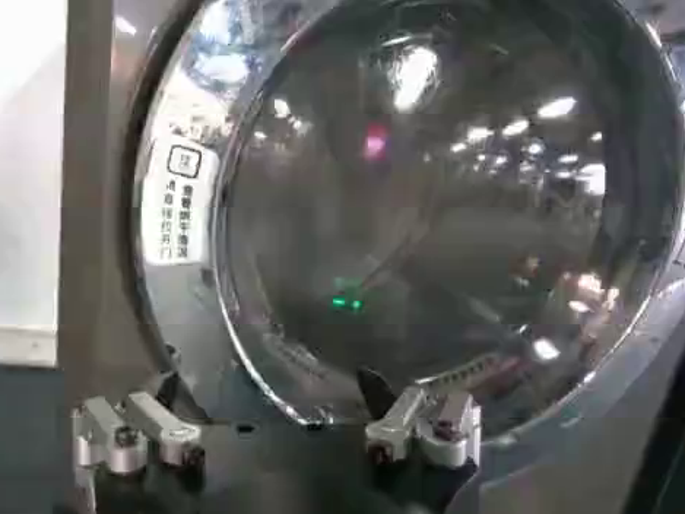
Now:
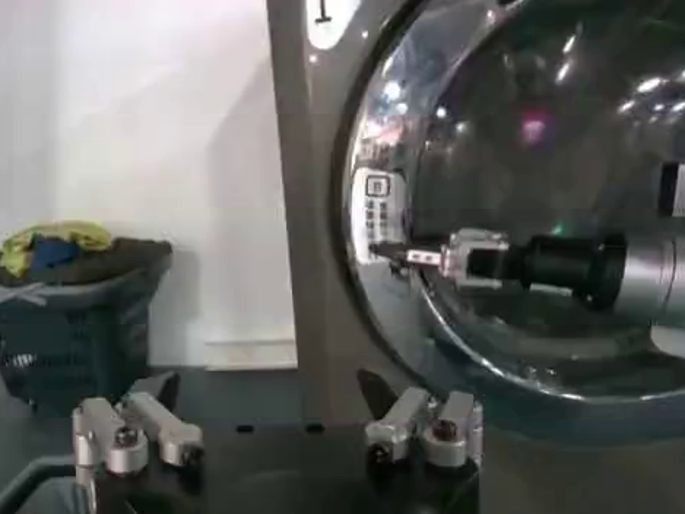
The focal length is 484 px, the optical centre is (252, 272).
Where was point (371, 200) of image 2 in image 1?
[173, 180]
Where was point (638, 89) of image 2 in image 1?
[474, 121]
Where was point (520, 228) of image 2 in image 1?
[341, 249]
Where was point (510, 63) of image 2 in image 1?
[360, 50]
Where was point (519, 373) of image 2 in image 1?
[316, 415]
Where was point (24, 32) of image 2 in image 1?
out of view
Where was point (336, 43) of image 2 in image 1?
out of view
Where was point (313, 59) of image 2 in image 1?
out of view
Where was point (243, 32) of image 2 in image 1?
out of view
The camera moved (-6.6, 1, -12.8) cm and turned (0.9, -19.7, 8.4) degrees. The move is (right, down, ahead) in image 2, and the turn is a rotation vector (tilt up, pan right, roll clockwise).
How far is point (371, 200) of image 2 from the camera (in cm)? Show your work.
Same point in image 1: (173, 180)
Lens distortion: small
Without the rotation = (173, 180) rotated by (-0.9, 19.7, -8.4) degrees = (328, 188)
Parallax in x = 328 - 371 = -43 px
Pixels from centre = 328 - 252 = 76 px
Depth = (focal length · move right - pixels from centre · move ahead) / parallax = (484 · (-6.6) - 76 · (-12.8)) / (-43) = (-3194.4 - (-972.8)) / (-43) = -2221.6 / (-43) = 51.7 cm
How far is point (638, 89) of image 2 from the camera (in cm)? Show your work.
Same point in image 1: (474, 121)
Lens distortion: small
Without the rotation = (474, 121) rotated by (-0.9, 19.7, -8.4) degrees = (687, 39)
Parallax in y = 39 - 89 = -50 px
Pixels from centre = 39 - 272 = -233 px
Depth = (focal length · move down - pixels from centre · move ahead) / parallax = (484 · 1 - (-233) · (-12.8)) / (-50) = (484 - 2982.4) / (-50) = -2498.4 / (-50) = 50.0 cm
